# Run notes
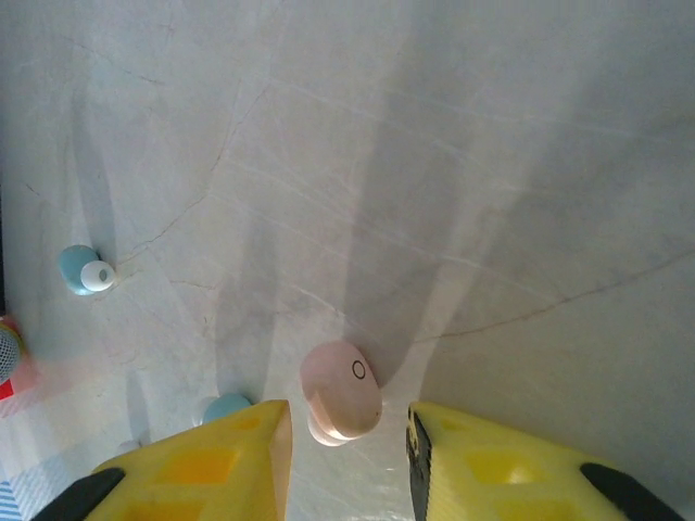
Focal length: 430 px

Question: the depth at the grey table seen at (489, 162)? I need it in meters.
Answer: Approximately 0.070 m

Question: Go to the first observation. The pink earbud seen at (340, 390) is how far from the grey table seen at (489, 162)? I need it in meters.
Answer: Approximately 0.055 m

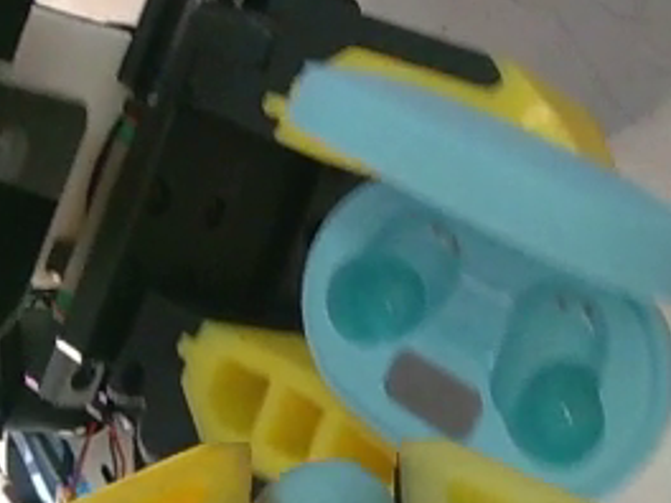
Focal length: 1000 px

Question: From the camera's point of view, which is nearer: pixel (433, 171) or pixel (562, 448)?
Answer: Pixel (433, 171)

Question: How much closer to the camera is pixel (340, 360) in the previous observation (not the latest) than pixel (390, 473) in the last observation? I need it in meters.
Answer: 0.069 m

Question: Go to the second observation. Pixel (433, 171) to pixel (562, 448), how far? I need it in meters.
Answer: Approximately 0.048 m

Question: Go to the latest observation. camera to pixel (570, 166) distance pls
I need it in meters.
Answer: Approximately 0.115 m

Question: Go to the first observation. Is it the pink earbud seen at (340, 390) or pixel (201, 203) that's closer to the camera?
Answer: The pink earbud seen at (340, 390)

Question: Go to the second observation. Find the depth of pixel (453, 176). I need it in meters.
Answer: Approximately 0.116 m

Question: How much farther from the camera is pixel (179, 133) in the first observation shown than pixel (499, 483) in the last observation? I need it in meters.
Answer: 0.039 m

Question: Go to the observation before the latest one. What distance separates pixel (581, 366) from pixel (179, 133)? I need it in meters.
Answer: Approximately 0.115 m

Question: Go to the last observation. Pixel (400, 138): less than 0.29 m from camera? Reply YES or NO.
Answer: YES

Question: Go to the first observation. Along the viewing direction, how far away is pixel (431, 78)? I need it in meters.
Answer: Approximately 0.072 m

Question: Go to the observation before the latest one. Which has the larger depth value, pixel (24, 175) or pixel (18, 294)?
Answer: Pixel (18, 294)

